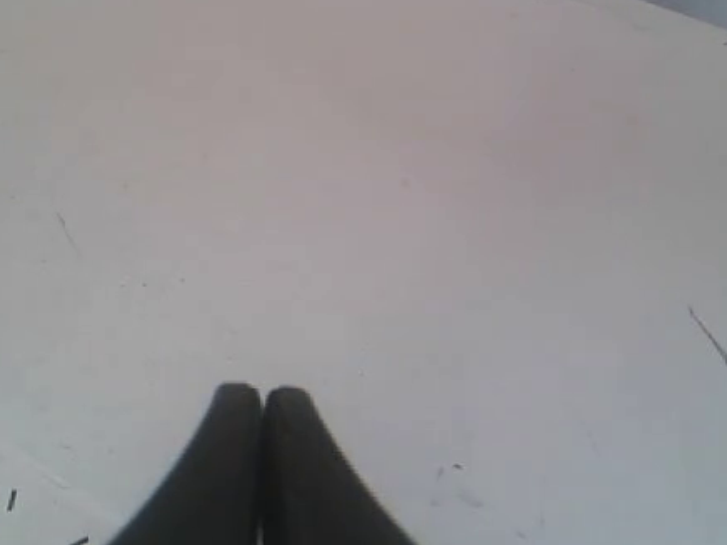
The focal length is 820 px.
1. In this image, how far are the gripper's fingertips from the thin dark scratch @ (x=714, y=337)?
11.9 inches
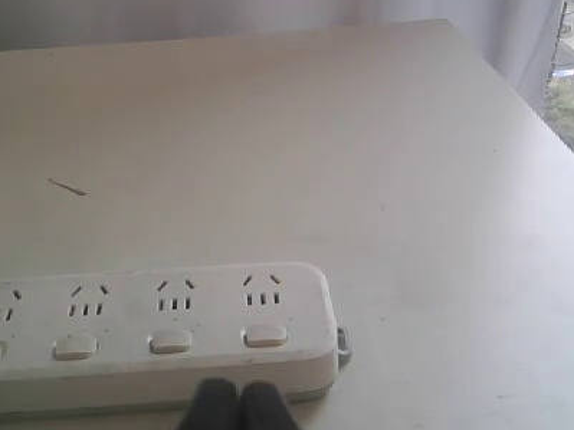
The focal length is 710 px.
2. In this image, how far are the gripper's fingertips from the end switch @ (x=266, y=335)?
6.7 inches
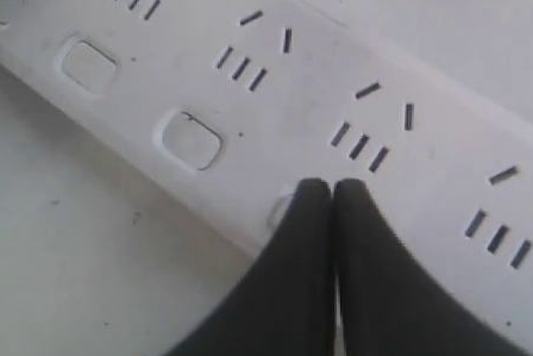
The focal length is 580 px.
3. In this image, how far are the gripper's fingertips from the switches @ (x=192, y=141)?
2.4 inches
